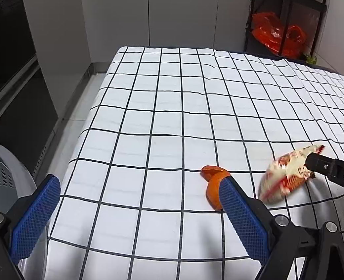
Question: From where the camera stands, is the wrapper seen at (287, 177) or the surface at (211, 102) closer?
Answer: wrapper seen at (287, 177)

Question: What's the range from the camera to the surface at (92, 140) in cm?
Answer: 22.9

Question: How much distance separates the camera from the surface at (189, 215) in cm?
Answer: 18.1

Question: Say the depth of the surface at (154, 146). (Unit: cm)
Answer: 23.4

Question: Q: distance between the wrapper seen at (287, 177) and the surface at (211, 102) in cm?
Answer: 16.3

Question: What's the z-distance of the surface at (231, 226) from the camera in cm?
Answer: 17.4

